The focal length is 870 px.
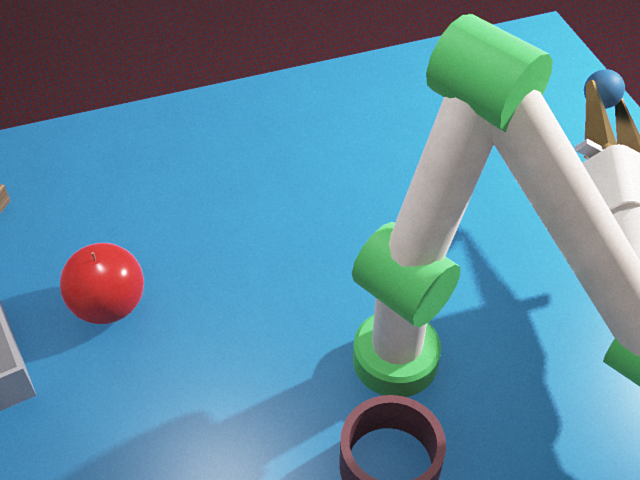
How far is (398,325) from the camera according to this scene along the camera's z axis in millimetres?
765

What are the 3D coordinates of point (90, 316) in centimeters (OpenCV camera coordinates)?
(-22.4, 7.5, 84.5)

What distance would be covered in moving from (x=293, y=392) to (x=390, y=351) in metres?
0.106

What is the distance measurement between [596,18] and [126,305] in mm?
1770

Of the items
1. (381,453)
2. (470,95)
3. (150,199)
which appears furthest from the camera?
(150,199)

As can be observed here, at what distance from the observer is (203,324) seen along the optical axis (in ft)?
2.902

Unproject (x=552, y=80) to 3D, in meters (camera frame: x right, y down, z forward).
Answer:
(0.305, -0.209, 1.134)

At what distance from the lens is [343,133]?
42.08 inches

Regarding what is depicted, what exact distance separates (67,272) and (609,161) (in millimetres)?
524

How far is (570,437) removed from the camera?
2.634 ft

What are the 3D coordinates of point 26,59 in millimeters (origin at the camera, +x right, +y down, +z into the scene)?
(-721, -443, 2125)

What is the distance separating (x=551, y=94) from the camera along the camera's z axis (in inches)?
43.95

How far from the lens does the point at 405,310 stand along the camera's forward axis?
0.719m

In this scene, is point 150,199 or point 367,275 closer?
point 367,275

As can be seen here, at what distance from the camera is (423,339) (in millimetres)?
808

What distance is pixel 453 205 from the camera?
2.243 feet

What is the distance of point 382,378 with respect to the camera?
807mm

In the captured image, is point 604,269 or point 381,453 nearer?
point 604,269

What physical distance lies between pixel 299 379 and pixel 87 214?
0.326 metres

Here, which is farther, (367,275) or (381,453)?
(381,453)

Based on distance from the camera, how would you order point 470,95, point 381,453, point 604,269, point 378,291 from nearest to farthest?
point 470,95
point 604,269
point 378,291
point 381,453

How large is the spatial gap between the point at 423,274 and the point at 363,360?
144 mm

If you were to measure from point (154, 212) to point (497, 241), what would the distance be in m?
0.387
